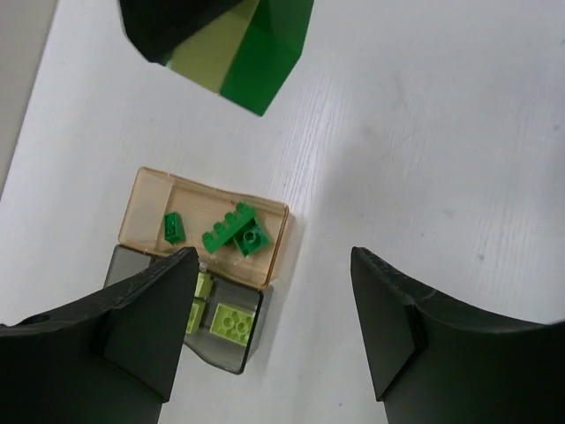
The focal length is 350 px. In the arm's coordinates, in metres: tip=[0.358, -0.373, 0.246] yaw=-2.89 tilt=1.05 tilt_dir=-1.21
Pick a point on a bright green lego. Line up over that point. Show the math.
Bright green lego: pixel (232, 322)
Going straight down, the gripper lands at: (319, 262)
Offset right in the image ≈ -0.089 m
Offset up in the image ≈ -0.062 m
Image right, in the arm's axes = (cos(yaw), sin(yaw)) = (cos(-2.89), sin(-2.89)) = (-0.969, -0.249)
Image up, in the arm's axes = (-sin(yaw), cos(yaw)) = (0.249, -0.969)
Move = offset right * image right + offset up * image up = -0.089 * (-0.969, -0.249) + (-0.062) * (0.249, -0.969) = (0.071, 0.082) m
Target = tip + move = (0.358, -0.373) + (0.071, 0.082) = (0.429, -0.291) m
Distance to move = sqrt(0.071^2 + 0.082^2) = 0.108 m
Lined up to begin with (within 0.02 m)? 0.108 >= 0.02, so no
